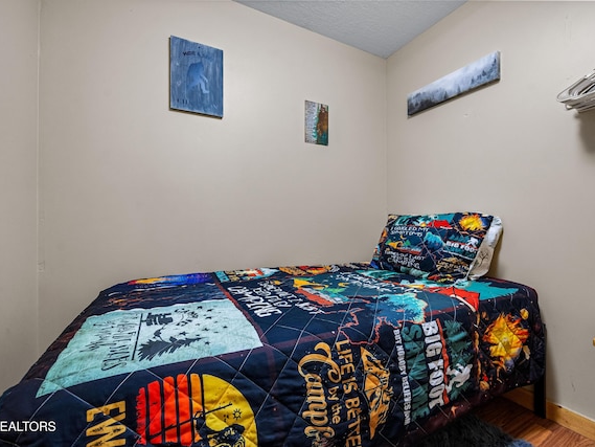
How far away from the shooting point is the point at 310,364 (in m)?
0.73

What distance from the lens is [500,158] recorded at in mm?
1527

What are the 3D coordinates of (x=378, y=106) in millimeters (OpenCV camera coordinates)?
(693, -1006, 2288)

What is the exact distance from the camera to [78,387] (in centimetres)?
53

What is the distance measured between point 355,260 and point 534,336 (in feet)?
3.84

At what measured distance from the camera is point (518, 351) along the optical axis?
1181mm

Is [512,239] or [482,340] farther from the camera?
[512,239]

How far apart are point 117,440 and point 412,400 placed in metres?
0.81

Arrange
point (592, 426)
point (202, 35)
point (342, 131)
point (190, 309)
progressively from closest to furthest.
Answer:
point (190, 309) < point (592, 426) < point (202, 35) < point (342, 131)

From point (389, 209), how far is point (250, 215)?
122cm

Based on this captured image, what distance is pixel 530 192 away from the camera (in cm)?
140

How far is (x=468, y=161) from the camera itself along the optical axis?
1679 millimetres

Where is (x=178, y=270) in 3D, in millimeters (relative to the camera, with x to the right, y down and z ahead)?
(-720, 285, 1599)

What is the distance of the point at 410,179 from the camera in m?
2.09

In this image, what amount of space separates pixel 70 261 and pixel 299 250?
133 cm

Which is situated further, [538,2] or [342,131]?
[342,131]

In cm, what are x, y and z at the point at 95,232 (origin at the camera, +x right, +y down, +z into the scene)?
(-108, 5, 142)

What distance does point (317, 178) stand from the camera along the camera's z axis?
203cm

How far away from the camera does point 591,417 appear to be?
1207 mm

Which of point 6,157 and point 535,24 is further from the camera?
point 535,24

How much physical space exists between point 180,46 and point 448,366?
82.2 inches

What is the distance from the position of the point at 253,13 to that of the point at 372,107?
1.13 metres

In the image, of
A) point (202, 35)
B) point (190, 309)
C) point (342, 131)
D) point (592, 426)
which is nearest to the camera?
point (190, 309)
